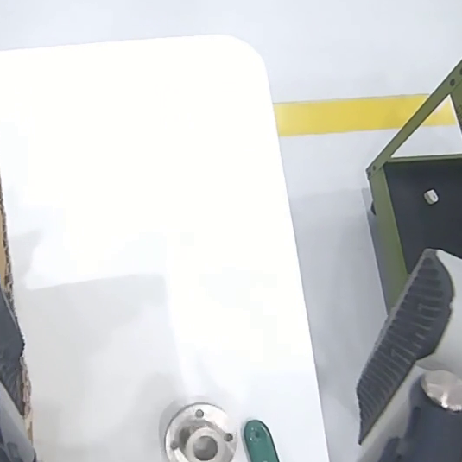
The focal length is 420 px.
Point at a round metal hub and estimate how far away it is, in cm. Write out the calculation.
Location: (200, 443)
Edge pixels: (165, 452), (232, 430)
Size in pixels = √((232 - 165)² + (452 - 430)²) = 71 px
Actual size ≈ 5.5 cm
Depth = focal length × actual size / size in pixels = 420 × 5.5 / 71 = 32.5 cm
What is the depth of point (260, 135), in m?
0.394
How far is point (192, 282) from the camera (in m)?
0.359
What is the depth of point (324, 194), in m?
1.059
